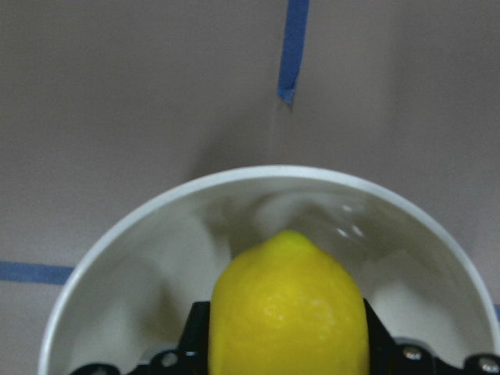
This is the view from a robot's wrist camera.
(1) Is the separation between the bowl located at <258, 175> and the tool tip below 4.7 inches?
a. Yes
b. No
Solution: a
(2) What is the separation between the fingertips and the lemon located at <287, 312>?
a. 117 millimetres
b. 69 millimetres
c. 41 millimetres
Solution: c
